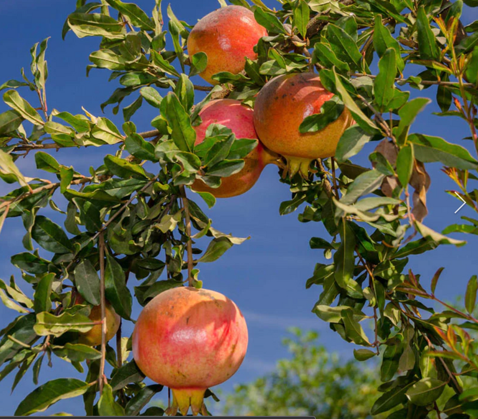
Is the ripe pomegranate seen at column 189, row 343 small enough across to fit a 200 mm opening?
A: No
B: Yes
B: Yes
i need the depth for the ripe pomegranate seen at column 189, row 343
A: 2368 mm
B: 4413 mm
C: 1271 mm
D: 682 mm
D: 682 mm
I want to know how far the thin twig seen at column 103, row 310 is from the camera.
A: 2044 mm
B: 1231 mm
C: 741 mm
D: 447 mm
C: 741 mm
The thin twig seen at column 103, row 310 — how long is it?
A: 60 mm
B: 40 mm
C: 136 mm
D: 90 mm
C: 136 mm
